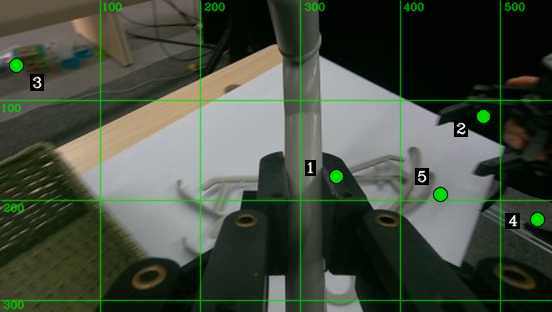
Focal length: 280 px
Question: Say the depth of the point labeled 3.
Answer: Around 157.7 centimeters.

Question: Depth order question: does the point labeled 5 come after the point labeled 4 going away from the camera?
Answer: No

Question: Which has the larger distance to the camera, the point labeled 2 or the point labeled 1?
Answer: Farther: the point labeled 2

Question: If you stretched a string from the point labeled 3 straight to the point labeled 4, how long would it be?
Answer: 271.8 centimeters

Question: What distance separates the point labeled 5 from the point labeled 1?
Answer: The distance is about 46.6 centimeters.

